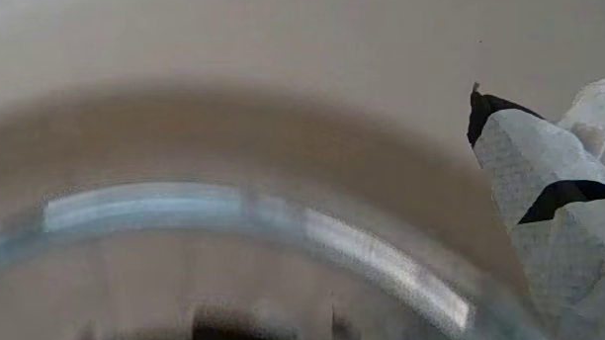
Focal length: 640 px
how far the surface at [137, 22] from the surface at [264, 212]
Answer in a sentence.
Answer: The segment joining the surface at [137, 22] and the surface at [264, 212] has a length of 9.3 cm.
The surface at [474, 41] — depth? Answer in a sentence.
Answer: Seen from the camera, the surface at [474, 41] lies at a depth of 24.0 cm.
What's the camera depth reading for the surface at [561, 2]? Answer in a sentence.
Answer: Seen from the camera, the surface at [561, 2] lies at a depth of 25.2 cm.
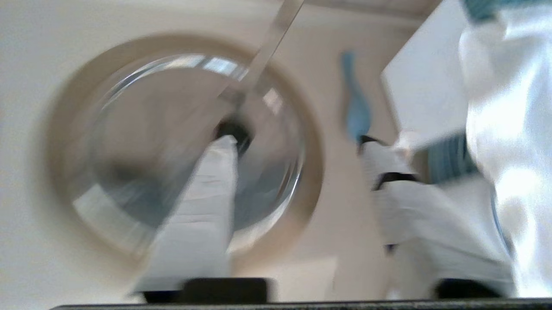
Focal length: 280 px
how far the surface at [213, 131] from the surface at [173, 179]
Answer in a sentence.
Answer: The segment joining the surface at [213, 131] and the surface at [173, 179] has a length of 7.2 cm.
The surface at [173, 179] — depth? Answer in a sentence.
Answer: Seen from the camera, the surface at [173, 179] lies at a depth of 30.4 cm.
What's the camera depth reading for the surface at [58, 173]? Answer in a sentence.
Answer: Seen from the camera, the surface at [58, 173] lies at a depth of 28.2 cm.
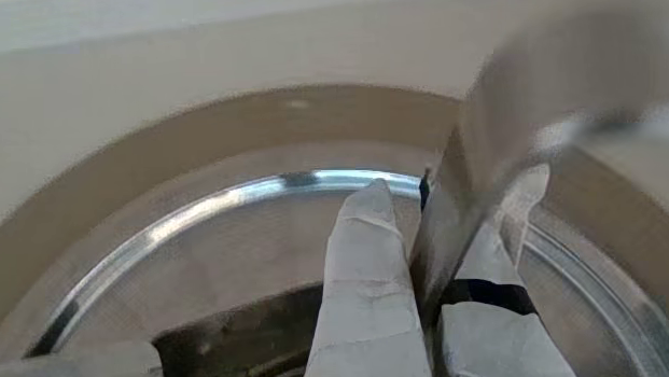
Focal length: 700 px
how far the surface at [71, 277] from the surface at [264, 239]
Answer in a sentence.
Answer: The segment joining the surface at [71, 277] and the surface at [264, 239] has a length of 6.9 cm.
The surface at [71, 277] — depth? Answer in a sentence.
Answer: Seen from the camera, the surface at [71, 277] lies at a depth of 24.7 cm.
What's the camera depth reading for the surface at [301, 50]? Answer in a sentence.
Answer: Seen from the camera, the surface at [301, 50] lies at a depth of 30.5 cm.
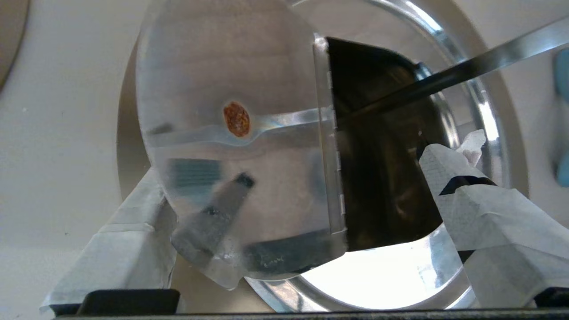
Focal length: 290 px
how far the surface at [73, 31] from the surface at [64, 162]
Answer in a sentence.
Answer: The segment joining the surface at [73, 31] and the surface at [64, 162] has a length of 6.7 cm.
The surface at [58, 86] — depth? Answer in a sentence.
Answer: Seen from the camera, the surface at [58, 86] lies at a depth of 14.0 cm.
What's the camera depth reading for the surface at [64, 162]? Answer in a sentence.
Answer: Seen from the camera, the surface at [64, 162] lies at a depth of 14.0 cm.
